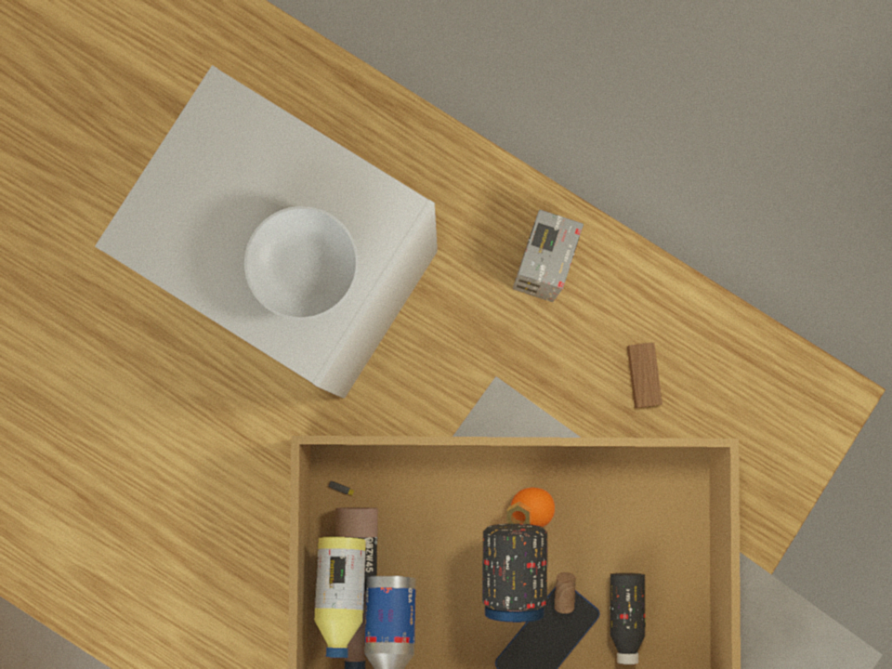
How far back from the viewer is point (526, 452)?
86.27 inches

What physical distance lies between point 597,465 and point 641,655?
279 millimetres

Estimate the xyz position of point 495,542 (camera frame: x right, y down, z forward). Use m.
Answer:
(0.067, 0.280, 2.034)

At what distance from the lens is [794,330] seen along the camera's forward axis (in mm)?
3006

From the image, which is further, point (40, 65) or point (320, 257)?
point (40, 65)

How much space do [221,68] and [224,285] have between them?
0.583m

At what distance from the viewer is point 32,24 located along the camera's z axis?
7.364ft

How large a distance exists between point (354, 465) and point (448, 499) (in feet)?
0.473

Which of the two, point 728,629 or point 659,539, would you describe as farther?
point 659,539

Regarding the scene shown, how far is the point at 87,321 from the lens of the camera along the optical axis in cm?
221.2

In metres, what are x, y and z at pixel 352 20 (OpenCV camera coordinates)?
(-0.189, -0.634, 3.054)

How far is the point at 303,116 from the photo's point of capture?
7.327 ft

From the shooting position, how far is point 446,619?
2.174 metres

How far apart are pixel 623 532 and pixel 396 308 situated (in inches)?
18.19

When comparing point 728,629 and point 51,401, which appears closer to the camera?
point 728,629

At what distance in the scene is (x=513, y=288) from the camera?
2.197 meters

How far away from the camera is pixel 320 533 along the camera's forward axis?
2183mm

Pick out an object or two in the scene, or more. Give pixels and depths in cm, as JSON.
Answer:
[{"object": "bowl", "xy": [301, 263], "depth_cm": 176.6}, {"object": "nut", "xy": [521, 508], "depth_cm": 210.6}]
